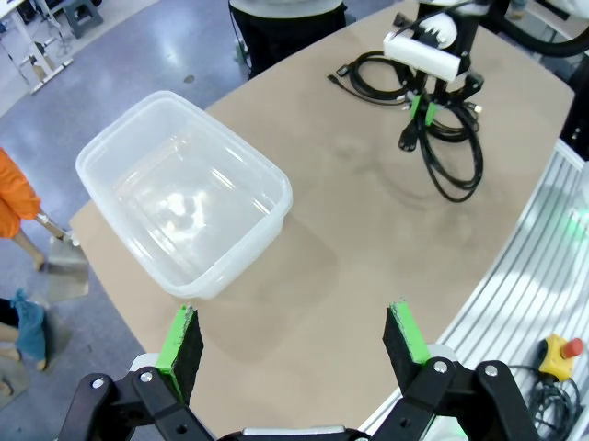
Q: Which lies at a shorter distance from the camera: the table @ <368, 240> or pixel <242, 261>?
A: Pixel <242, 261> is nearer the lens.
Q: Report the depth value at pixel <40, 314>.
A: About 50.9 inches from the camera.
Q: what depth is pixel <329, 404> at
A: Maybe 15.9 inches.
